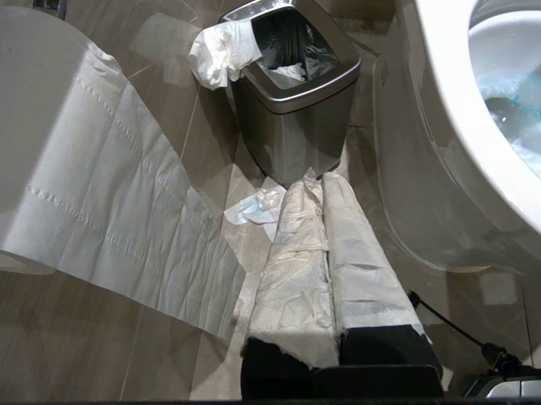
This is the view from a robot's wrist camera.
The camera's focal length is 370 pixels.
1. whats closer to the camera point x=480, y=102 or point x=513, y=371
point x=480, y=102
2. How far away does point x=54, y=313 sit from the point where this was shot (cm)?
29.7
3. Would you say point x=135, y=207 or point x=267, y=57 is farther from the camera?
point x=267, y=57
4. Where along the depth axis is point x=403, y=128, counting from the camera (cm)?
68.5
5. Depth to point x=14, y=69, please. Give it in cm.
15.3
